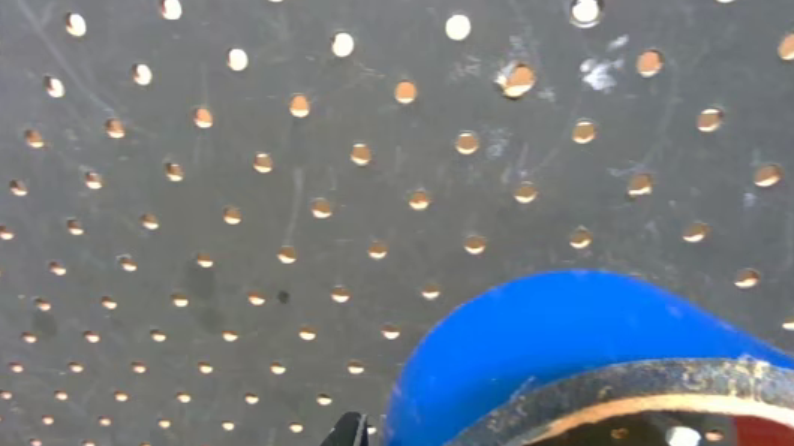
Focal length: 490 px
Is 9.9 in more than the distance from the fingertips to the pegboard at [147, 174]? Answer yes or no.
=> yes
